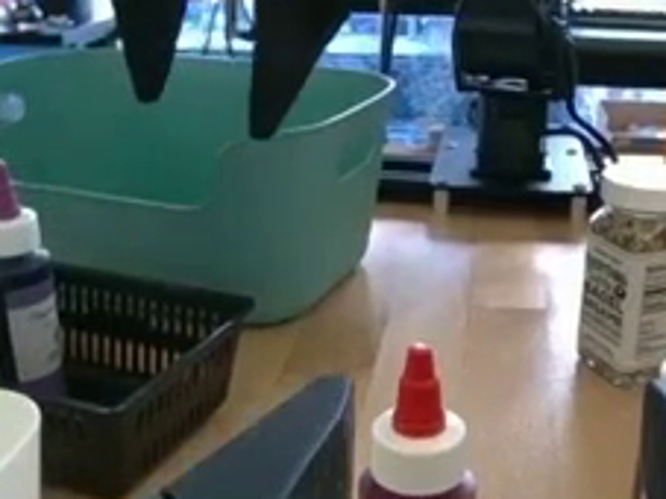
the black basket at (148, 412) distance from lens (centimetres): 39.1
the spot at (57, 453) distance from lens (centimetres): 39.5
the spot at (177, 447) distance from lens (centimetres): 43.5
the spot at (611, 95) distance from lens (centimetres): 113.0
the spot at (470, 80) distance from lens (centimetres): 71.1
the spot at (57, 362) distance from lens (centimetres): 45.8
